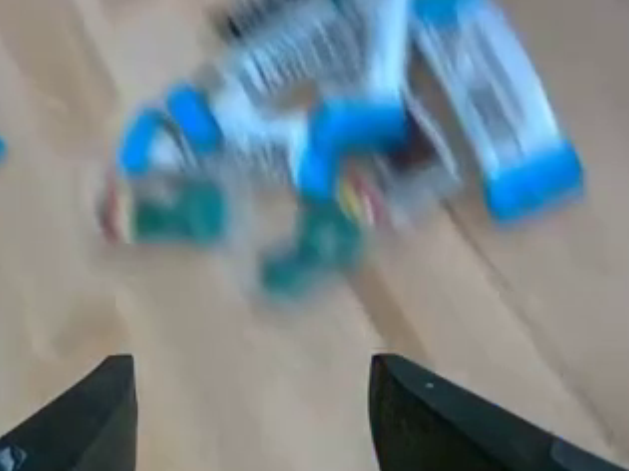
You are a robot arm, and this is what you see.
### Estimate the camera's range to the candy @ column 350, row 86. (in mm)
The depth is 257 mm.

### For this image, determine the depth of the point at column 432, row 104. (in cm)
Approximately 26.0 cm.

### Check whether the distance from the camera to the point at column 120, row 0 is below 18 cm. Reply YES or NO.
NO.

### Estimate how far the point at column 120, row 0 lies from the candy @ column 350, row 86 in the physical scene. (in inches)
I get 5.5 in.

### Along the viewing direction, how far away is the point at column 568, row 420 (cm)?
21.8 cm from the camera.

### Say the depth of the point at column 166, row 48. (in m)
Roughly 0.303 m from the viewpoint.

